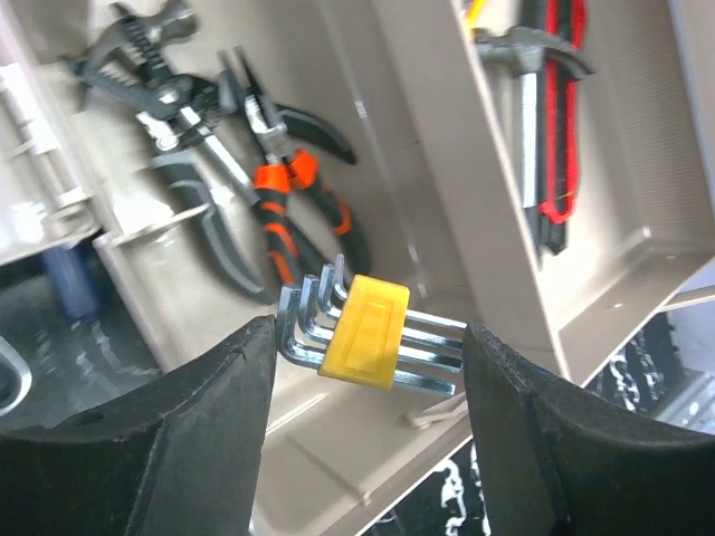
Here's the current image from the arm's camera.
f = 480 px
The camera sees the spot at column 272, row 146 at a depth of 28.5 centimetres.
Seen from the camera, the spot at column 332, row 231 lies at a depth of 33.4 centimetres.
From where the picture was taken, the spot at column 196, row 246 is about 28.7 centimetres away.
